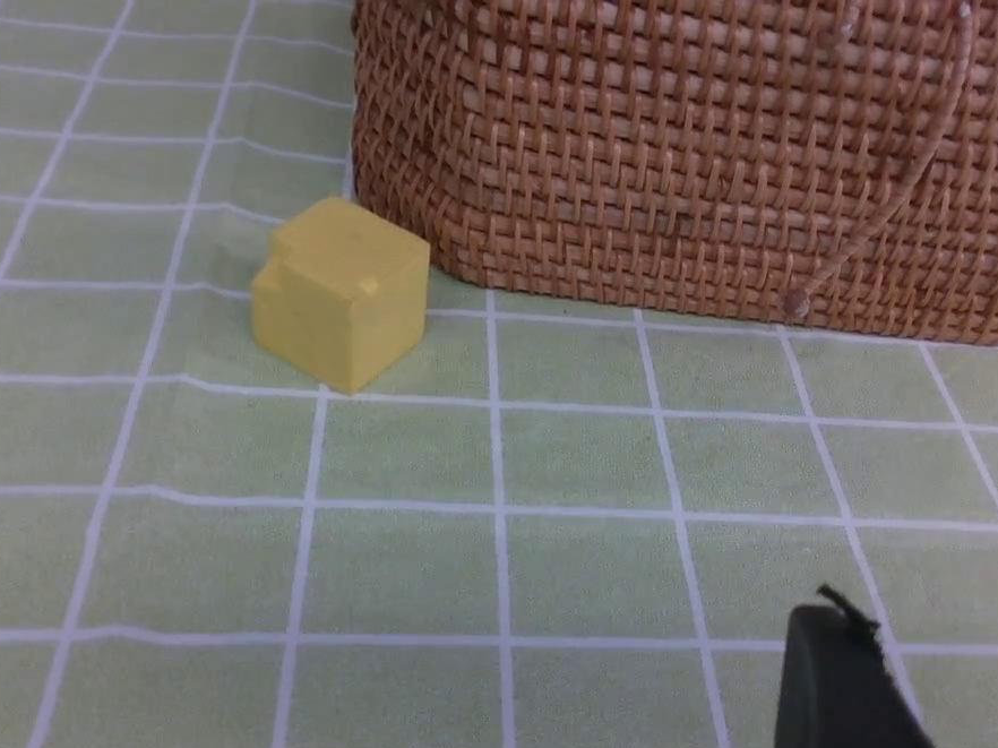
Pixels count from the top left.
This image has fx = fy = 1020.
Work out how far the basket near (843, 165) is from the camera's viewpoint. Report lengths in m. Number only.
0.293

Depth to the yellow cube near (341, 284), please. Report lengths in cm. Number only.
26.4

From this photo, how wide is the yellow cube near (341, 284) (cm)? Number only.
4.9

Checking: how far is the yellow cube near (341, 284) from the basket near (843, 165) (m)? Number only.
0.146

